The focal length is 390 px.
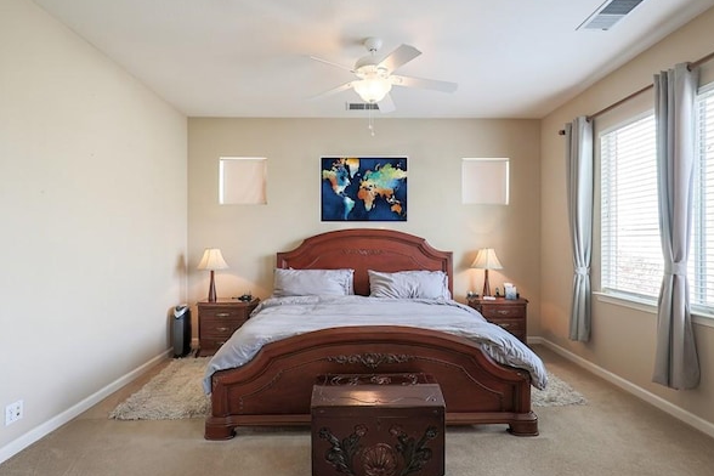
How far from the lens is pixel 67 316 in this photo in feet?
9.09

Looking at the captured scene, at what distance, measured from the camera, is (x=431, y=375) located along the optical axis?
2.48 m

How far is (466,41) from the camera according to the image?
9.63 ft

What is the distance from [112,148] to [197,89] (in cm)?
103

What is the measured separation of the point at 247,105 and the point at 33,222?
243 centimetres

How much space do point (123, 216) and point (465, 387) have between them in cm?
317

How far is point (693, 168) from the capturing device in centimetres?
258

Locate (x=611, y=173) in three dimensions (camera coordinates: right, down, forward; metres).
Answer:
(2.36, -0.60, 3.57)

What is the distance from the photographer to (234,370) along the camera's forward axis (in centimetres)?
250

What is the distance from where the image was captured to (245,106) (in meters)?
4.34

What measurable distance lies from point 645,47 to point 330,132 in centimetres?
312

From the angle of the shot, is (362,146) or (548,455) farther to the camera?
(362,146)

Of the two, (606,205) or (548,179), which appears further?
(548,179)

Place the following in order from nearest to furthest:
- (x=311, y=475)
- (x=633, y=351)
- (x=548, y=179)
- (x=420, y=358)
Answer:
(x=311, y=475), (x=420, y=358), (x=633, y=351), (x=548, y=179)

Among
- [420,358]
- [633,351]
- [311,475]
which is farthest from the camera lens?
[633,351]

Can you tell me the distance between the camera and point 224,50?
3057 mm

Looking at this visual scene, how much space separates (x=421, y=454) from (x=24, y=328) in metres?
2.50

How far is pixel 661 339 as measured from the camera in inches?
105

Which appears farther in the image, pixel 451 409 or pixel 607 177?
pixel 607 177

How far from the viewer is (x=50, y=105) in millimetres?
2622

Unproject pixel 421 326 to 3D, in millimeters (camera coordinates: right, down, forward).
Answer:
(467, 634, 2768)

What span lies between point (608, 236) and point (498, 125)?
1926 mm

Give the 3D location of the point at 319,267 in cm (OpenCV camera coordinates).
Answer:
(-44, 36, 460)
